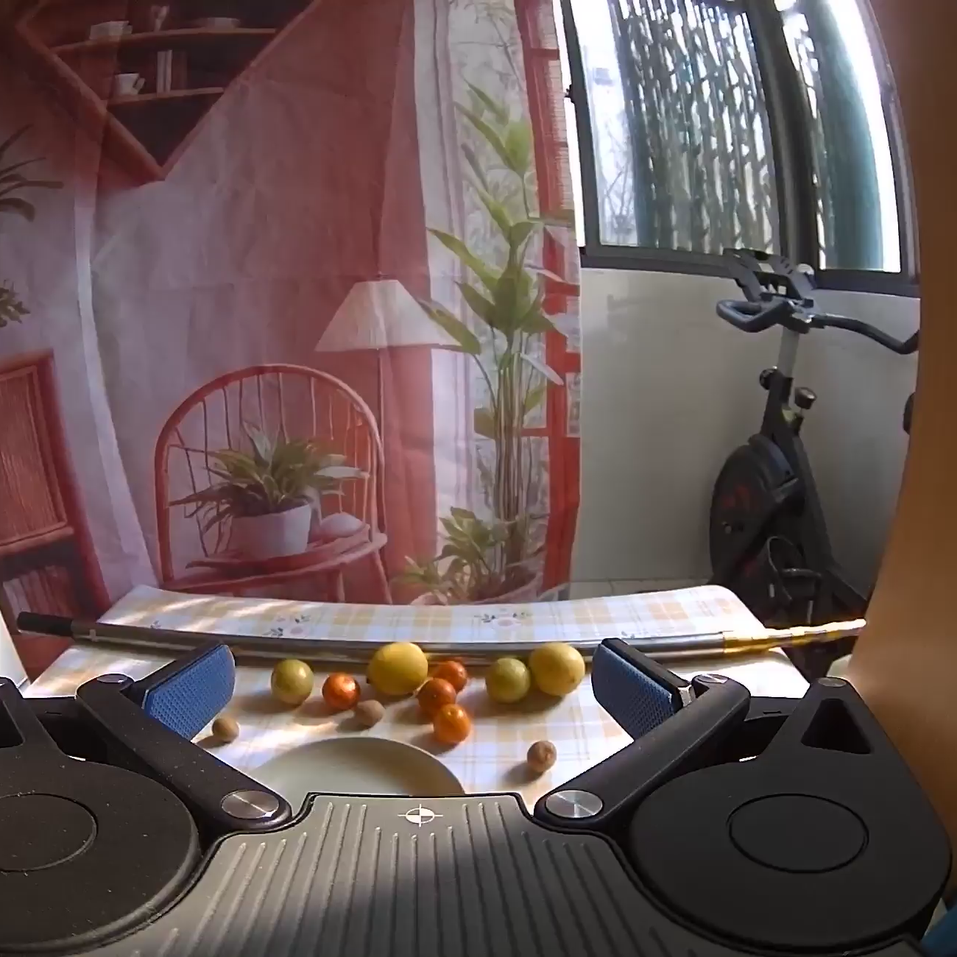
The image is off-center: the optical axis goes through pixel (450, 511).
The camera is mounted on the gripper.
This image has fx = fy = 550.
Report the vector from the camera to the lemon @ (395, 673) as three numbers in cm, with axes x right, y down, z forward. (-2.0, 16.3, 55.0)
